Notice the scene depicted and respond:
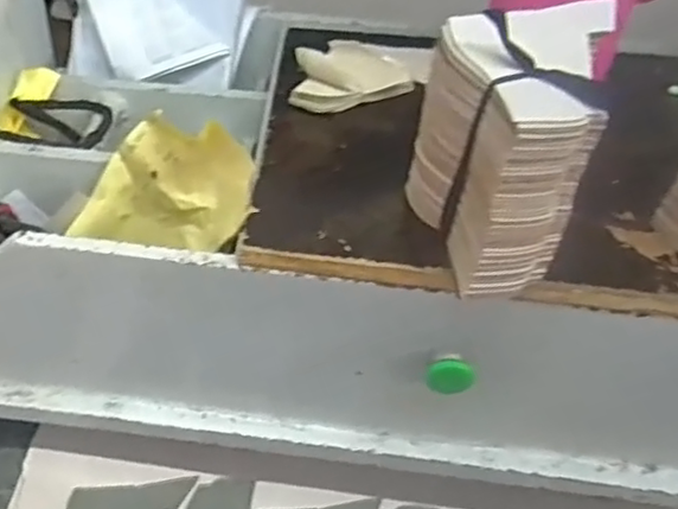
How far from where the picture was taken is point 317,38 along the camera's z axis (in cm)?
89.8

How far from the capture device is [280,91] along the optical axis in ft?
2.570

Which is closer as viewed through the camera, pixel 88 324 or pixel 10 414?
pixel 10 414

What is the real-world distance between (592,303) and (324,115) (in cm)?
30.7

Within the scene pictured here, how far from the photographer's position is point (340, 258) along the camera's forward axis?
1.894 ft

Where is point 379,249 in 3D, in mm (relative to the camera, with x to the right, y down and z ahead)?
(28, -2, 584)

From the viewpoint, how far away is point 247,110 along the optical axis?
2.656 ft

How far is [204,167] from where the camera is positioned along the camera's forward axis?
0.672m

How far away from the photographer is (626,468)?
2.408ft

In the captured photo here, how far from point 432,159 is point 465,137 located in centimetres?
4.5

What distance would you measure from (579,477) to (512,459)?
0.199 feet

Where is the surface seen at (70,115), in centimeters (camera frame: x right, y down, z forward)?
(-29.5, -15.2, 78.7)

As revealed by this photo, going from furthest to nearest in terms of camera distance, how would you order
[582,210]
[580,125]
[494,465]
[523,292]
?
[494,465], [582,210], [523,292], [580,125]

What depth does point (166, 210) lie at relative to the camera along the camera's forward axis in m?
0.730

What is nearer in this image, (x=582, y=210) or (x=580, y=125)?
(x=580, y=125)

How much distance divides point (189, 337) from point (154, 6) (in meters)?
0.399

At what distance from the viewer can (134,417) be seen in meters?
0.703

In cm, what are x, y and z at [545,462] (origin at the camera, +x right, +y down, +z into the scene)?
(18.9, 19.7, 72.4)

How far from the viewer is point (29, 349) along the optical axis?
88.9 cm

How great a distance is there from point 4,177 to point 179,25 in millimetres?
304

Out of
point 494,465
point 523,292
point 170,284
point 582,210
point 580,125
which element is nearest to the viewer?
point 580,125

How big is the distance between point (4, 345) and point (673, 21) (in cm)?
99.4

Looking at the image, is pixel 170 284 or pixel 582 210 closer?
pixel 582 210
